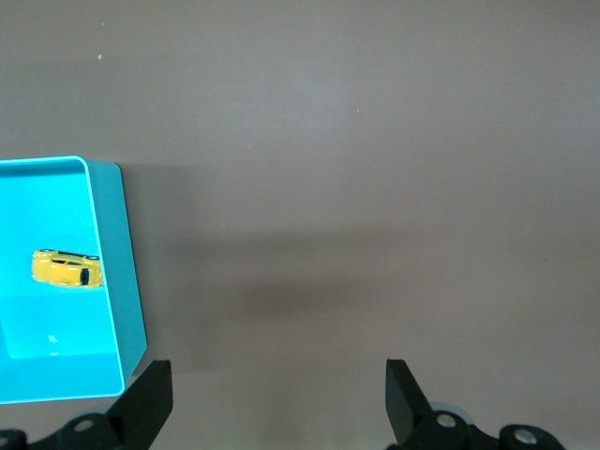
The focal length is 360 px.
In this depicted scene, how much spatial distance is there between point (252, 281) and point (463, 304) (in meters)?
0.340

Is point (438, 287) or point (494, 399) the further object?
point (494, 399)

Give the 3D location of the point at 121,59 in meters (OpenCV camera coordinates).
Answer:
(-0.252, -0.235, 0.499)

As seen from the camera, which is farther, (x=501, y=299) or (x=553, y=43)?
(x=501, y=299)

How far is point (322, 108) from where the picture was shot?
1.698 ft

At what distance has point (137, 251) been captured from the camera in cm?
55.6

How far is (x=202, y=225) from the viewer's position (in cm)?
54.9

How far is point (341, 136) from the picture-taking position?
526 millimetres

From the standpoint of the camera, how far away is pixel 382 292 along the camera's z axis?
22.69 inches

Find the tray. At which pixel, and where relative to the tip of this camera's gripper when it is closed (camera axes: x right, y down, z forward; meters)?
[121, 273], offset (-0.244, 0.000, 0.342)

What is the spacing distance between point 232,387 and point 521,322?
0.490 m

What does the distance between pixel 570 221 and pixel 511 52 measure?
271 mm

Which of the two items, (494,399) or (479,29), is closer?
(479,29)

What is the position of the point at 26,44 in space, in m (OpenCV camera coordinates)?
(-0.377, -0.252, 0.493)

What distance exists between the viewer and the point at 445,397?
2.025 feet

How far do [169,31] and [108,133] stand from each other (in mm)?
167

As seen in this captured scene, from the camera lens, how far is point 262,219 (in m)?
0.549

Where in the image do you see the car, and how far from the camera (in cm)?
(66, 268), 52.1 cm

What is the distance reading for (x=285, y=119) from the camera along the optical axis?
20.47 inches
